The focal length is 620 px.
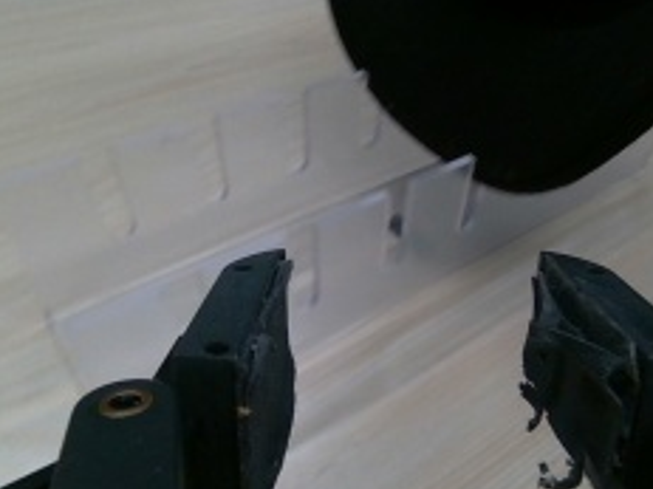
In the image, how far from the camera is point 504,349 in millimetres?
244

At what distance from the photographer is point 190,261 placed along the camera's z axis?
26.0cm

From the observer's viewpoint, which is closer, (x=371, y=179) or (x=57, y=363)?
(x=57, y=363)

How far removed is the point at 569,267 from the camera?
101mm

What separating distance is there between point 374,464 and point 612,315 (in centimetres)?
14.3

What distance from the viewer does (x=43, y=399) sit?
21.7 cm

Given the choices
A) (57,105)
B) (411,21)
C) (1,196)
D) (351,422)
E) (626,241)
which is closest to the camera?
(1,196)

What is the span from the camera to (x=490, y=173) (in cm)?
21.7

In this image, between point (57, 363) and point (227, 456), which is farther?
point (57, 363)

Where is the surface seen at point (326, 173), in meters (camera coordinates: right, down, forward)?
(0.000, -0.031, 0.276)

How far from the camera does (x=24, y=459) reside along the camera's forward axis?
0.20m

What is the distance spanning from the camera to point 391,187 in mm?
198

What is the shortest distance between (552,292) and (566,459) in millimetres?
136

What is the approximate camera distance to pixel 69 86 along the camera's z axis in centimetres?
35.5

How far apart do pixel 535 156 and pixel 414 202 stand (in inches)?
1.72

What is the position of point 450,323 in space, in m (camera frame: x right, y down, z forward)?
(0.052, 0.033, 0.252)

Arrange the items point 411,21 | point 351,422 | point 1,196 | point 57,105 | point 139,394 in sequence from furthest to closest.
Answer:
point 57,105 > point 411,21 > point 351,422 > point 1,196 > point 139,394

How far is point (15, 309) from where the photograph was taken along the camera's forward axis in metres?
0.24

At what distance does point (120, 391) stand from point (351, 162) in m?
0.22

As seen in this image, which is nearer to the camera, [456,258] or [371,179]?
[456,258]

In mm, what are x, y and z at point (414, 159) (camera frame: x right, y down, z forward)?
(44, -42, 308)

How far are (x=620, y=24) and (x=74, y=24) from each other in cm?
34.2

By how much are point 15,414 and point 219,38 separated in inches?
10.85
